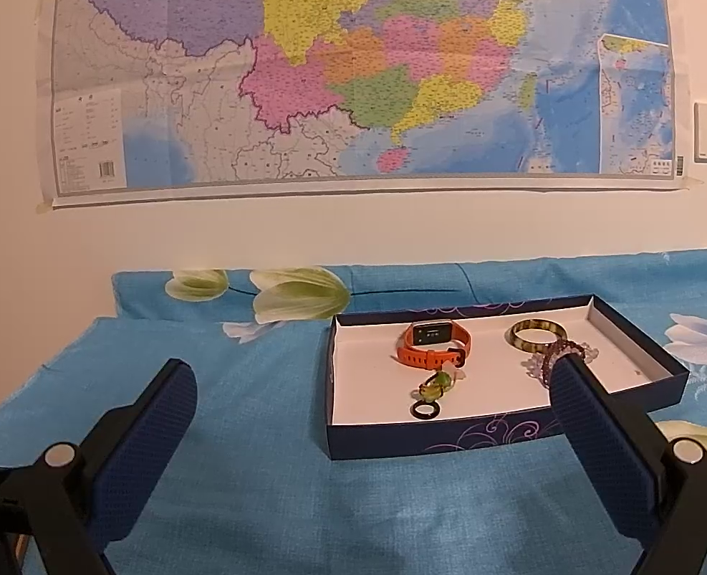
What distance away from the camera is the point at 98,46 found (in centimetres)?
46.8

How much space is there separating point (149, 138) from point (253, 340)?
301 mm

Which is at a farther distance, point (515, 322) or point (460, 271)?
point (460, 271)

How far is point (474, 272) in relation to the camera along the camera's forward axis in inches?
21.08

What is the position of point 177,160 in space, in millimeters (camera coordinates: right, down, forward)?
(-230, -159, 521)

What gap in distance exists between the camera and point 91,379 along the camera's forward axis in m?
0.375

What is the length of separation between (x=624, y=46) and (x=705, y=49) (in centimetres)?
16.7

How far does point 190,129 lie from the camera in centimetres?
50.7

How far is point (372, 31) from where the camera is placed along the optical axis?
1.494ft

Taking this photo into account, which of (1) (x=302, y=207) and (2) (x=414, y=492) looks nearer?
(2) (x=414, y=492)

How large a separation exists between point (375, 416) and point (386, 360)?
0.290 ft

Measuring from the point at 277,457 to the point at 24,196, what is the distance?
0.588 m

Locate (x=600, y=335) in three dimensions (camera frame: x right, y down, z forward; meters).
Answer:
(0.269, 0.059, 0.428)

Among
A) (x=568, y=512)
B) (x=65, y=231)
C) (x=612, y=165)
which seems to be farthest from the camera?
(x=65, y=231)

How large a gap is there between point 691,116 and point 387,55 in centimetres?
45.5

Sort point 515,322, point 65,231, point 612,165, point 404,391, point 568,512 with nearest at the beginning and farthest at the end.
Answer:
point 568,512 < point 404,391 < point 515,322 < point 612,165 < point 65,231

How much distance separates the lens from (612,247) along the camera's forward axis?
0.537 m

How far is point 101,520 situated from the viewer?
64 mm

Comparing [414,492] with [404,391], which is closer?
[414,492]

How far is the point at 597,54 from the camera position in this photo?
1.469 ft

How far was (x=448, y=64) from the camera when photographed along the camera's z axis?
46.5 cm

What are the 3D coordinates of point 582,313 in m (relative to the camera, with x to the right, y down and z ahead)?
(0.262, 0.036, 0.460)

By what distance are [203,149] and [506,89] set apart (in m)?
0.386
